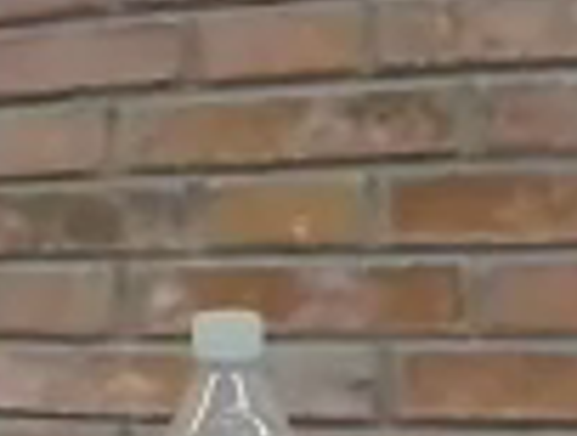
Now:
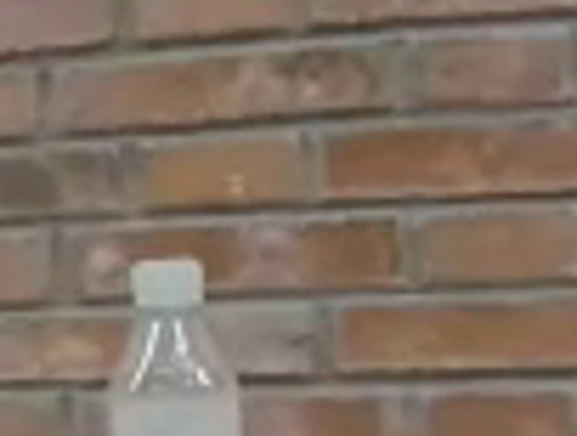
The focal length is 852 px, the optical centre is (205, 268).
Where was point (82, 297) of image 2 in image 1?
[143, 333]
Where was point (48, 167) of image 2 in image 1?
[113, 202]
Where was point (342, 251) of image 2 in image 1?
[405, 296]
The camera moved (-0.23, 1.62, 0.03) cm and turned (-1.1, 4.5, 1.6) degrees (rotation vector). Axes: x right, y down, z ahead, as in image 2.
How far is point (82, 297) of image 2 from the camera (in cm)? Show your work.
In image 1: (143, 333)
Lens distortion: small
Corrected for the turn = (143, 333) rotated by (1.1, -4.5, -1.6) degrees = (77, 320)
Parallax in y = 320 - 297 = 23 px
Pixels from centre = 320 - 268 = 52 px
Depth = (focal length × move down - pixels from centre × move ahead) / parallax = (852 × 1.62 - 52 × 0.03) / 23 = (1380.24 - 1.56) / 23 = 1378.68 / 23 = 59.9 cm
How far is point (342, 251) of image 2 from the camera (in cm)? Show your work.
In image 1: (405, 296)
Lens distortion: small
Corrected for the turn = (405, 296) rotated by (1.1, -4.5, -1.6) degrees = (336, 275)
Parallax in y = 275 - 251 = 24 px
Pixels from centre = 275 - 268 = 7 px
Depth = (focal length × move down - pixels from centre × move ahead) / parallax = (852 × 1.62 - 7 × 0.03) / 24 = (1380.24 - 0.21) / 24 = 1380.03 / 24 = 57.5 cm
